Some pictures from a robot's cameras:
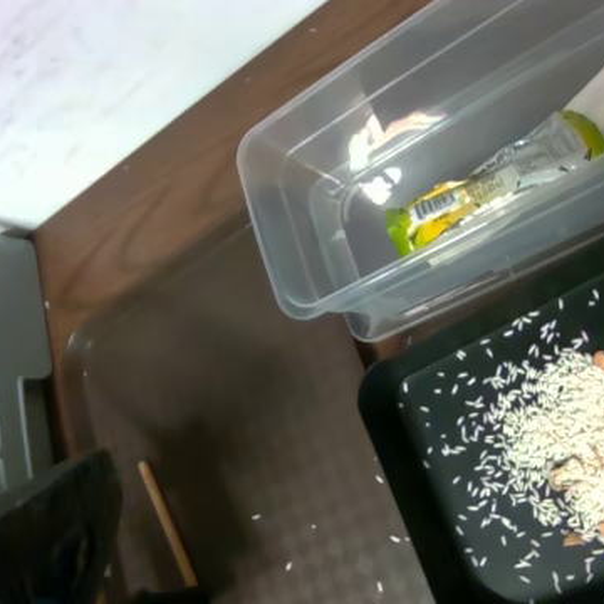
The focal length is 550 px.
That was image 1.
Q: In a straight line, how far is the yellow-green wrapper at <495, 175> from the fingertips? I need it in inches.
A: 10.2 in.
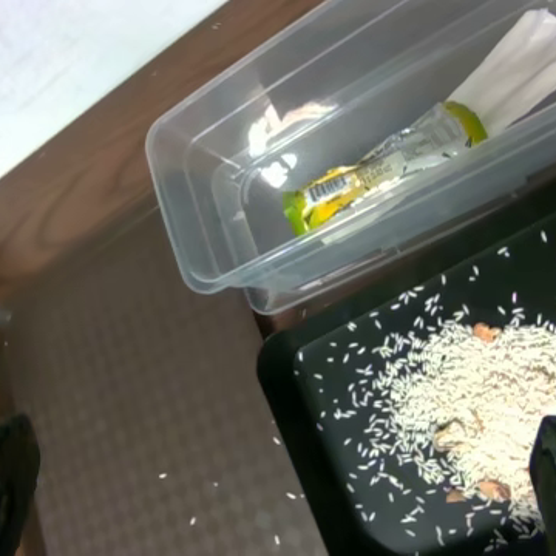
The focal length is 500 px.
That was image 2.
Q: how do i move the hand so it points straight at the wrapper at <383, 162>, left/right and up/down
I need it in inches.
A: 2.6 in to the right and 0.2 in up.
